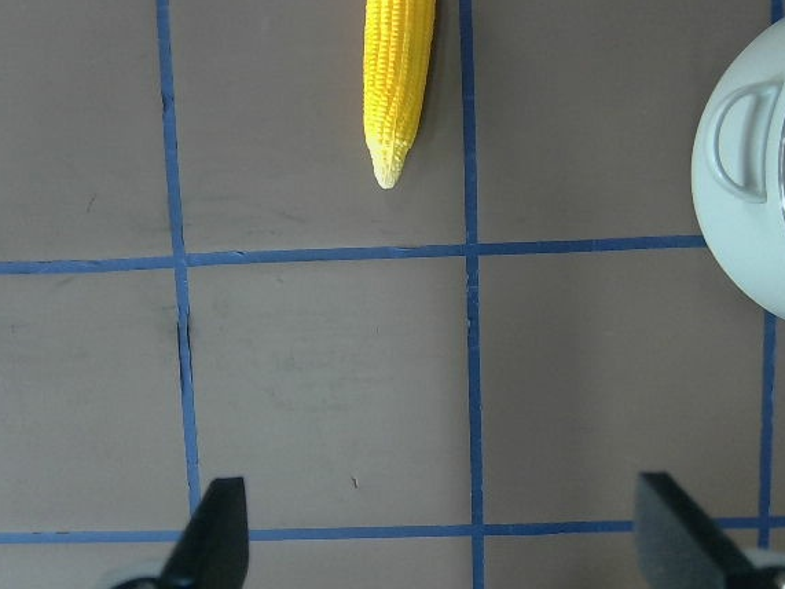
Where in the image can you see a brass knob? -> No brass knob in view
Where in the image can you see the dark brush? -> Not found
